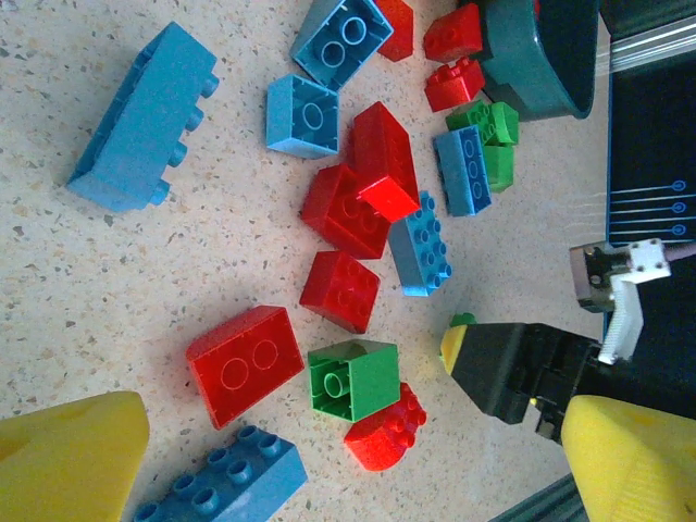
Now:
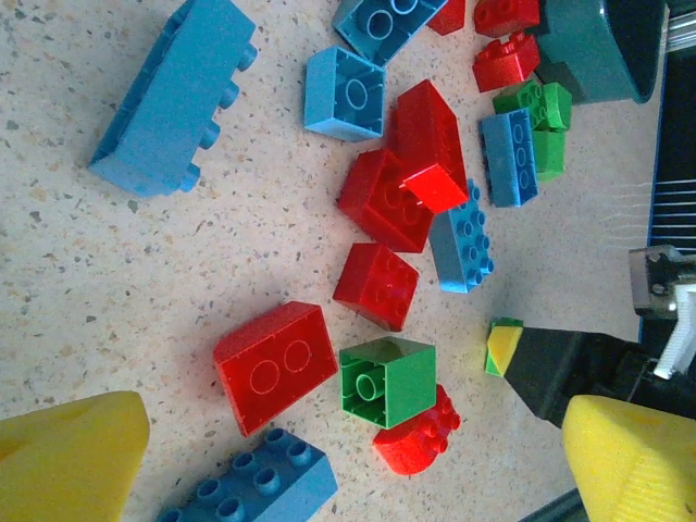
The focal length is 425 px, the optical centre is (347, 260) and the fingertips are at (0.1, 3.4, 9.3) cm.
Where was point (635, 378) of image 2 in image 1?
[579, 364]
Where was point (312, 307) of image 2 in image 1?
[278, 309]
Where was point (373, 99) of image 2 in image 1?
[329, 120]
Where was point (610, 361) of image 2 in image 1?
[552, 351]
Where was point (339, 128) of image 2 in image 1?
[299, 147]
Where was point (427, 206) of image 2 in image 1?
[384, 215]
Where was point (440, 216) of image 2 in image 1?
[397, 225]
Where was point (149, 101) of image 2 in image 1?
[122, 125]
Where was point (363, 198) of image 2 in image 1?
[324, 209]
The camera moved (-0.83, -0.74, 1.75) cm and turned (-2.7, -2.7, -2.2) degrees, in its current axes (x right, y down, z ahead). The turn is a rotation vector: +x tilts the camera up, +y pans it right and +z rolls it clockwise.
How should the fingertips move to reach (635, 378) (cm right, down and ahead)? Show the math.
Same point in image 1: (579, 364)
Lens distortion: small
Corrected for the turn = (579, 364) rotated by (2.7, 2.7, 2.2) degrees = (599, 355)
Shift in x = 599 - 635 = -36 px
Pixels from centre = 599 - 347 = 252 px
Depth = (focal length * move right - pixels from centre * move ahead) / shift = (425 * (-0.83) - 252 * 1.75) / (-36) = (-352.75 - 441) / (-36) = -793.75 / (-36) = 22.0 cm
Right of the camera ≈ 15.1 cm
Down from the camera ≈ 6.3 cm
Offset = (right, down, depth) - fingertips = (15.1, 6.3, 22.0) - (0.1, 3.4, 9.3) = (15.0, 2.9, 12.7) cm
If I closed now, would that point be between the fingertips? no
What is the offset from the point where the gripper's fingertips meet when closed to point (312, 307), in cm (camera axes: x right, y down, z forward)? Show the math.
Same point in image 1: (278, 309)
Lens distortion: small
Corrected for the turn = (278, 309) rotated by (2.7, 2.7, 2.2) degrees = (297, 286)
Shift in y = 286 - 307 = -21 px
Pixels from centre = 286 - 260 = 26 px
Depth = (focal length * move down - pixels from centre * move ahead) / shift = (425 * (-0.74) - 26 * 1.75) / (-21) = (-314.5 - 45.5) / (-21) = -360 / (-21) = 17.1 cm
Right of the camera = (x - centre x) * depth / focal length = (312 - 347) * 17.1 / 425 = -1.4 cm
Down from the camera = (y - centre y) * depth / focal length = (307 - 260) * 17.1 / 425 = 1.9 cm
Offset = (right, down, depth) - fingertips = (-1.4, 1.9, 17.1) - (0.1, 3.4, 9.3) = (-1.5, -1.5, 7.8) cm
If I closed now, would that point be between the fingertips? no
